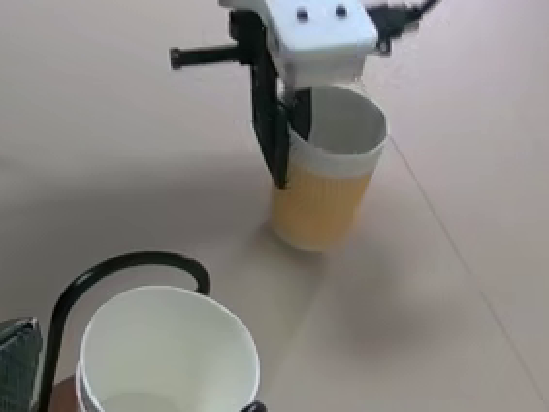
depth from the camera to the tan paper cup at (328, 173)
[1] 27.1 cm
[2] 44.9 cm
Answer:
[2]
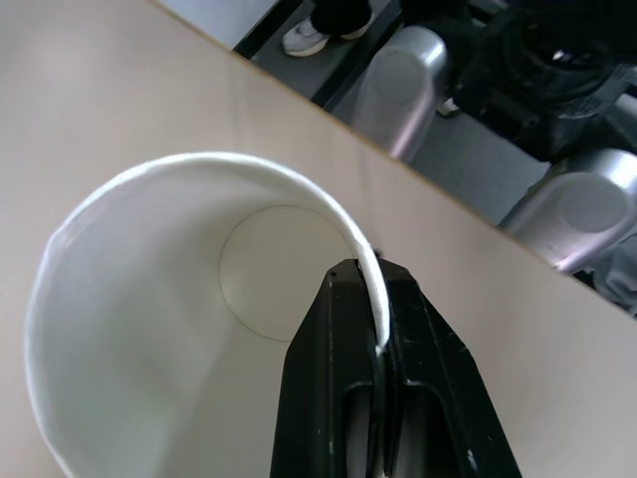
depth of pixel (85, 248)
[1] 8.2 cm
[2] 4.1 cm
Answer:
[1]
